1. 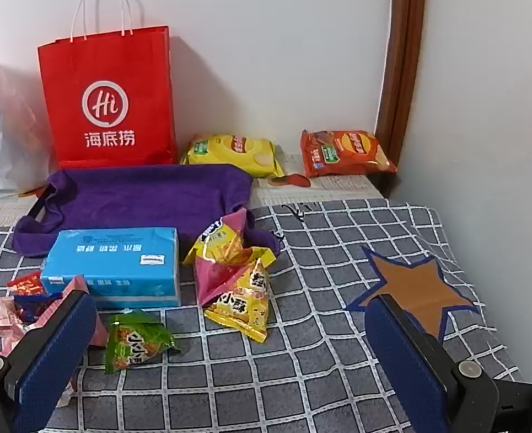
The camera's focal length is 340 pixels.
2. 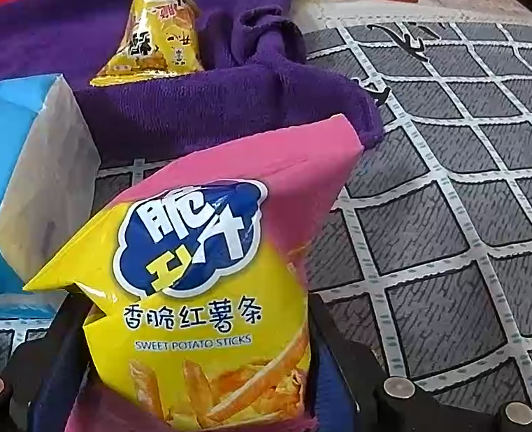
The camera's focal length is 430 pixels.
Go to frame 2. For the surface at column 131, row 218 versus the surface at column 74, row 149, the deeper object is the surface at column 74, row 149.
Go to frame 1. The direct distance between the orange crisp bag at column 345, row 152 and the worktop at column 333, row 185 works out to 3.1 inches.
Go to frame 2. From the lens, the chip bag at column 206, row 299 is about 3.5 inches away.
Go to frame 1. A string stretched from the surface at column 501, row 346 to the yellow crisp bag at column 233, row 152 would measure 21.5 inches.
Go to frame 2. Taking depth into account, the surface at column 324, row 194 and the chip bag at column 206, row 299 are 1.6 inches apart.
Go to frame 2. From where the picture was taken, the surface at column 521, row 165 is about 7.0 inches away.
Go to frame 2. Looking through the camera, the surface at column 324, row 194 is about 4.4 inches away.
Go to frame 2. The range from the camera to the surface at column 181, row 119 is 7.0 inches.
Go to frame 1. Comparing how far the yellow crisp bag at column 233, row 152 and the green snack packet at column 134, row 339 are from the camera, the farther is the yellow crisp bag.
